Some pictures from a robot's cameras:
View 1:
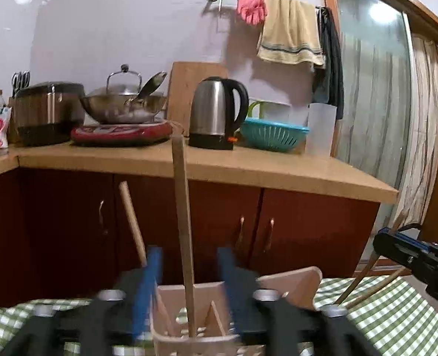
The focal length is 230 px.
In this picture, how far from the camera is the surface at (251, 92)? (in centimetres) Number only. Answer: 100.1
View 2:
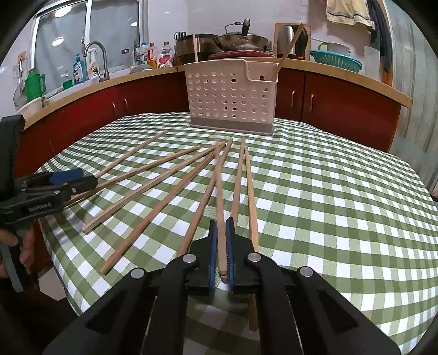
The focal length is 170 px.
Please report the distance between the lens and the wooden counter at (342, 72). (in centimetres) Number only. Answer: 33.3
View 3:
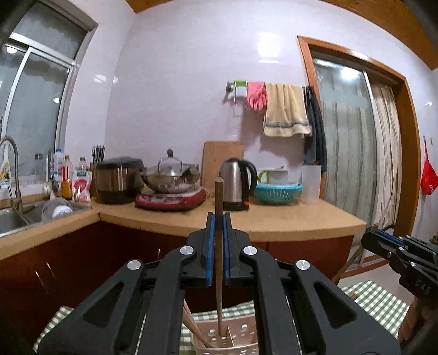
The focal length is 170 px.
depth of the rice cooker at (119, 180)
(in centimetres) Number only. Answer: 75.1
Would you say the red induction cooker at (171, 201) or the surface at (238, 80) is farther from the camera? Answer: surface at (238, 80)
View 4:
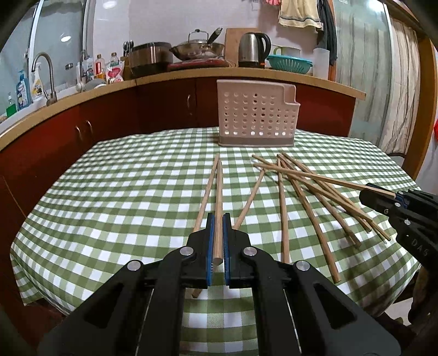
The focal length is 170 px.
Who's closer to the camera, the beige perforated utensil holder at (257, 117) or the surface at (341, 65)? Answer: beige perforated utensil holder at (257, 117)
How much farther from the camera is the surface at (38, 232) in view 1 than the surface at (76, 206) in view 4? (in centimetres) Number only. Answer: 36.2
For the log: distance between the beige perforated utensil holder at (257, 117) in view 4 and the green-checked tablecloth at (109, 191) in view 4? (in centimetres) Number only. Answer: 32.1
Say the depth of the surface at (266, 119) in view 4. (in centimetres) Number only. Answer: 33.5
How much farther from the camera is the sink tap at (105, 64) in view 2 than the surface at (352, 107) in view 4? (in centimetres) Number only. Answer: 21.7
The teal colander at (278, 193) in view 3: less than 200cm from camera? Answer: Yep
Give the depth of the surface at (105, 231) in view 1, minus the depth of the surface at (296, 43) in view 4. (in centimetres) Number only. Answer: -25.9
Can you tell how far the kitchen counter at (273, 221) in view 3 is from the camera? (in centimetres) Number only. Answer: 58.7
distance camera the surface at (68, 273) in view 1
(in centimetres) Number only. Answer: 61.0
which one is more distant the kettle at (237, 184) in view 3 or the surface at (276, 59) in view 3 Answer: surface at (276, 59) in view 3
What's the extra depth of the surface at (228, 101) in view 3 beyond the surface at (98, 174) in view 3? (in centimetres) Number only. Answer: 35.7
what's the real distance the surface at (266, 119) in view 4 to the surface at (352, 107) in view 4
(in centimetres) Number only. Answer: 55.8
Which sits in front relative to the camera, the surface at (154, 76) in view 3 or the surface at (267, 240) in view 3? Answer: surface at (267, 240) in view 3
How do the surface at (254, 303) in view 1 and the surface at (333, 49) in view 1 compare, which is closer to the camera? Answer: surface at (254, 303) in view 1
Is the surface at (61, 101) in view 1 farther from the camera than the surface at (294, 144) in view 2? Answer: Yep
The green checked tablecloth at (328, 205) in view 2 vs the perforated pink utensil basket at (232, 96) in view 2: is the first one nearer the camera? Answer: Yep
